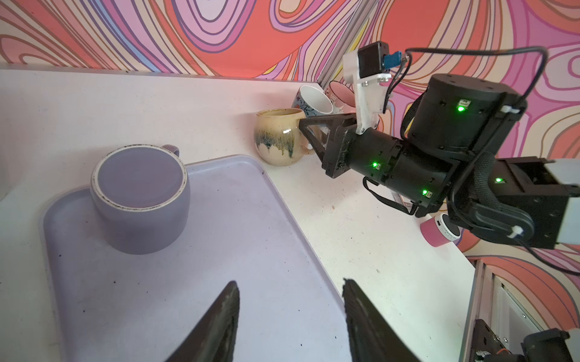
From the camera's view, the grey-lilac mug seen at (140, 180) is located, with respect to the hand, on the left.
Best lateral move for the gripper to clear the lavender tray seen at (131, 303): right.
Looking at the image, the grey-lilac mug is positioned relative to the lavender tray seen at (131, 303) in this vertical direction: up.
